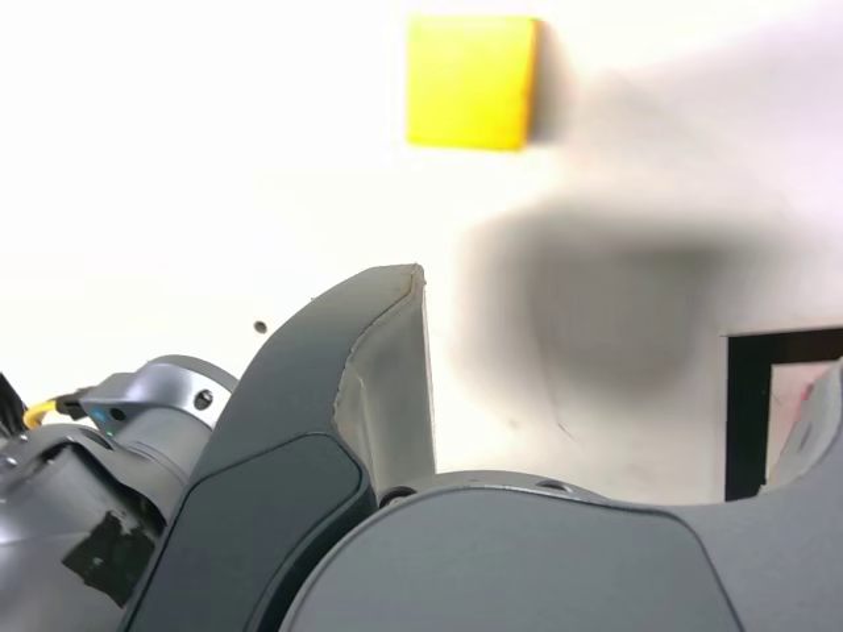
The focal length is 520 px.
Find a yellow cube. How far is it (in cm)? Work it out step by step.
Location: (472, 65)
Endpoints: (409, 80), (531, 84)
Apparent span = sqrt((531 - 409)**2 + (84 - 80)**2) = 122 px
Actual span ~ 3.9 cm
Depth = focal length * actual span / apparent span = 520 * 3.9 / 122 = 16.6 cm
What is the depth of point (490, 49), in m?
0.157
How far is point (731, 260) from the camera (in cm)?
20.7
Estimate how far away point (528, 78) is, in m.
0.159
